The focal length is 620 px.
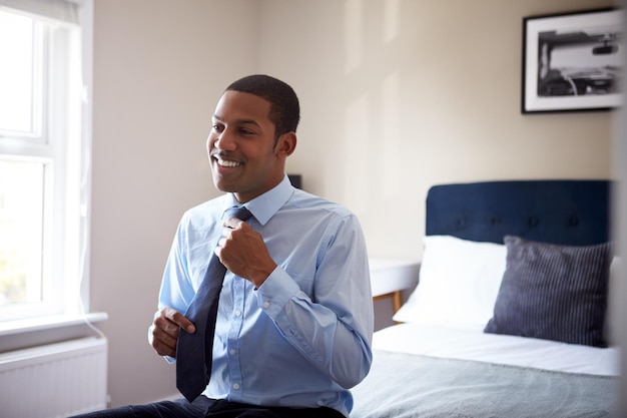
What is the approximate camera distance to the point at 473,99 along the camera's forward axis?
3336 mm

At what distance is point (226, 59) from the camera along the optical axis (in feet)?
12.5

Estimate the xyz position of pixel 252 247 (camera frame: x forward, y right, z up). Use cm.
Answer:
(132, -13, -8)

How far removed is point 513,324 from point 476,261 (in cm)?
46

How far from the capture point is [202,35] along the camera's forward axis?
12.0 feet

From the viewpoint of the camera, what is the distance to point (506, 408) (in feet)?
5.53

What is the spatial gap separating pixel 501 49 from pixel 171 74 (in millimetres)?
1788

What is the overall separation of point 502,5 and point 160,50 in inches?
72.2

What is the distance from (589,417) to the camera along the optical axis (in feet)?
5.32

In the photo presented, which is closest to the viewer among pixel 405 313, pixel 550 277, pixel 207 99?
pixel 550 277

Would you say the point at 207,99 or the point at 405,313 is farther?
the point at 207,99

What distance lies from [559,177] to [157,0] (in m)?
2.30

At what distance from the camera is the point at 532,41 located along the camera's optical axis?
10.3 ft

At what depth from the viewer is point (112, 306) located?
3129 mm

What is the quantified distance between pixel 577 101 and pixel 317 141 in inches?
60.9

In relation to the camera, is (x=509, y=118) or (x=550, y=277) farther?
(x=509, y=118)

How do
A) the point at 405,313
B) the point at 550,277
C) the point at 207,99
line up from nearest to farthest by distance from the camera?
the point at 550,277, the point at 405,313, the point at 207,99

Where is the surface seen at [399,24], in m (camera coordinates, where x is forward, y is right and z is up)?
(3.57, 0.49, 1.06)

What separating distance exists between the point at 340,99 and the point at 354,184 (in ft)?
1.75

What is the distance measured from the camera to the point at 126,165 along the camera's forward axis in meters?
3.20

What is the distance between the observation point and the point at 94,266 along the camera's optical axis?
3031 millimetres

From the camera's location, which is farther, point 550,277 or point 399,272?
point 399,272

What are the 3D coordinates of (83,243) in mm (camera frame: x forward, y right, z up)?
(2936, -1087, -161)
